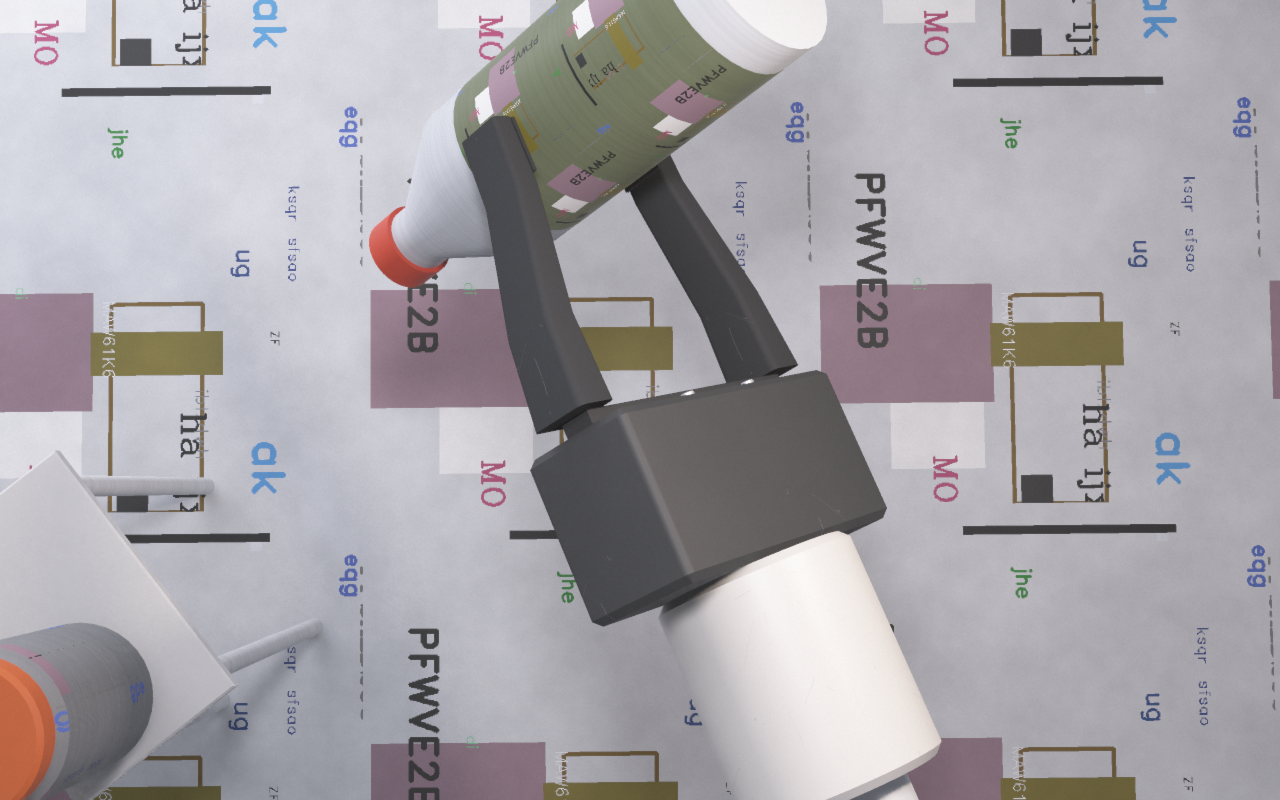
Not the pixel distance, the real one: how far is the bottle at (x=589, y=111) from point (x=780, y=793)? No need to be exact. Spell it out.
nine inches

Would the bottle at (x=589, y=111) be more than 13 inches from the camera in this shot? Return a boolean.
true

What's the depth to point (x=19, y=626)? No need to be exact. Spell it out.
twenty-seven inches

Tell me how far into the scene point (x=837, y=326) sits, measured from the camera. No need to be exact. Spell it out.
thirty-seven inches

